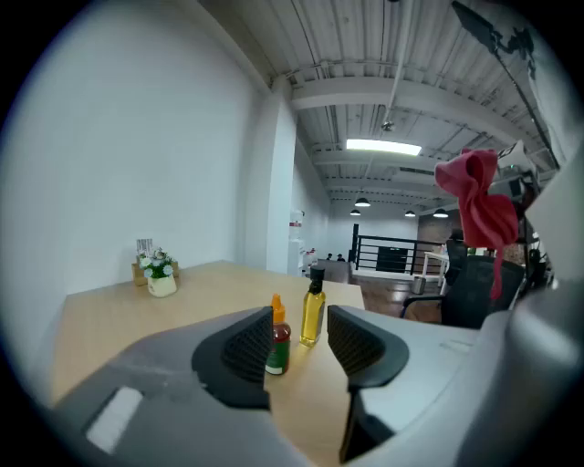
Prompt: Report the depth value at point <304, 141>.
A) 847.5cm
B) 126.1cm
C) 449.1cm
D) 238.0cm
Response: D

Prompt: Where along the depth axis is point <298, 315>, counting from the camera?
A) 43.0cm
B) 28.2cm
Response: A

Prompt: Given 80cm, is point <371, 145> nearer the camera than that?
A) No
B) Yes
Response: A

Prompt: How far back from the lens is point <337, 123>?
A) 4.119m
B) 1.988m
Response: B

